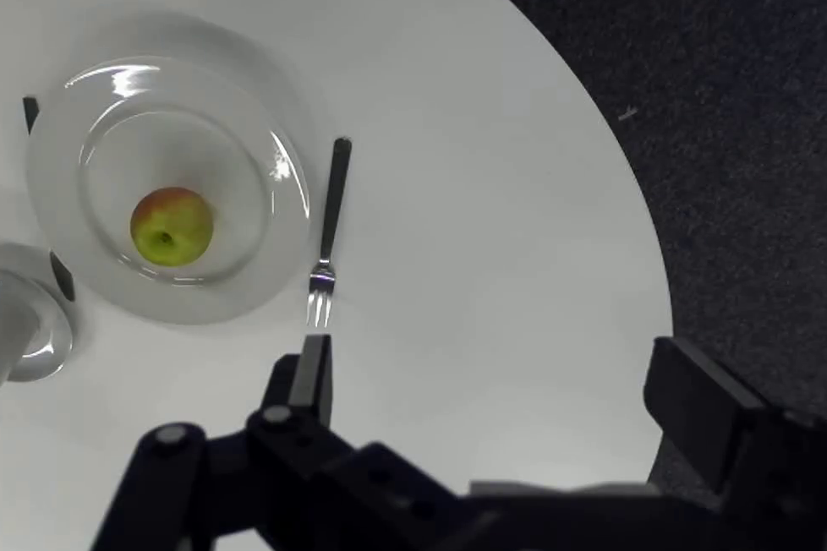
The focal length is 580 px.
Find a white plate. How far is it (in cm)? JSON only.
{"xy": [150, 127], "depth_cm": 51.5}
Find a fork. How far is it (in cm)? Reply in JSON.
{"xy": [323, 275], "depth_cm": 57.4}
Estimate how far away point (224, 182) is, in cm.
53.7
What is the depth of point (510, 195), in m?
0.54
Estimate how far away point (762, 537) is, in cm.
7.5
